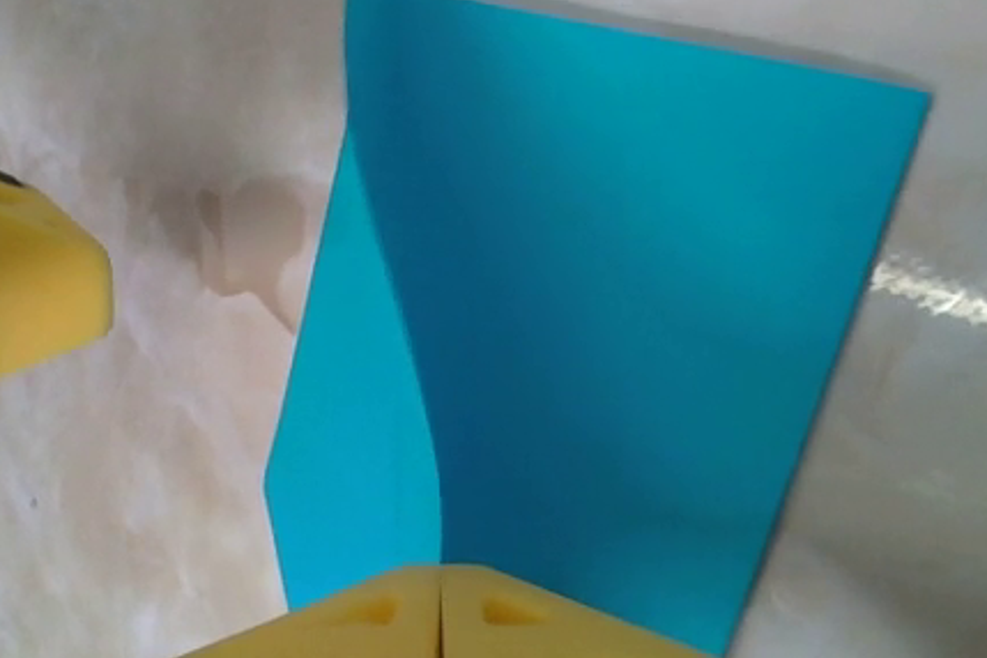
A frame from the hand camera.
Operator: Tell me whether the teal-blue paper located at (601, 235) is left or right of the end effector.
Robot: right
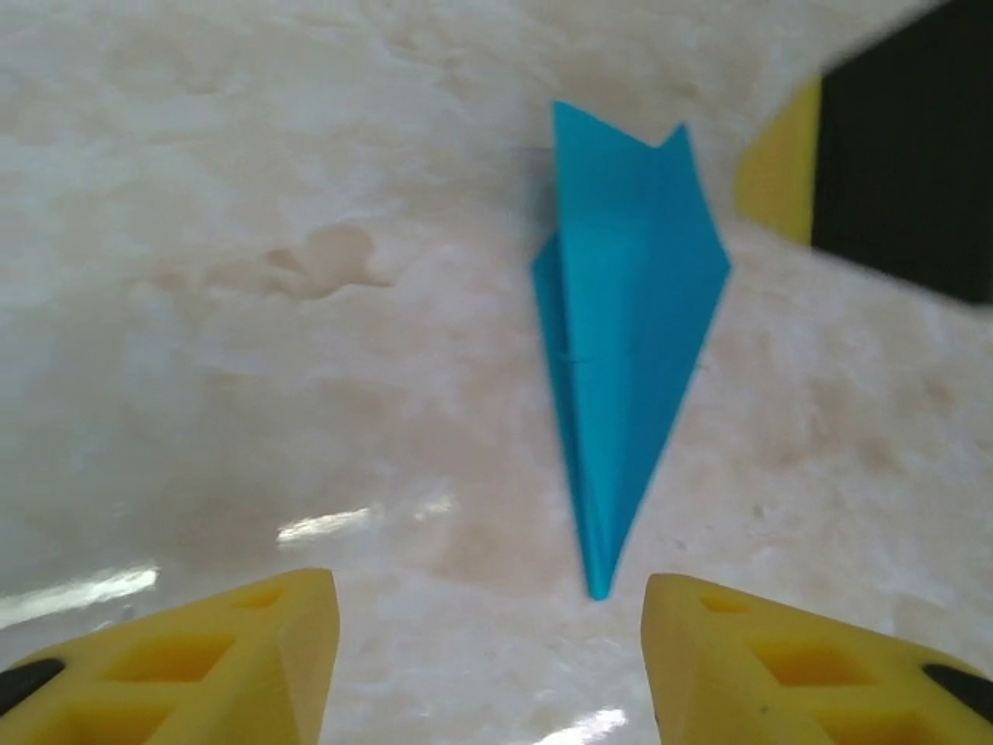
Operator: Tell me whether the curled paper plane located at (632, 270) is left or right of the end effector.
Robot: right
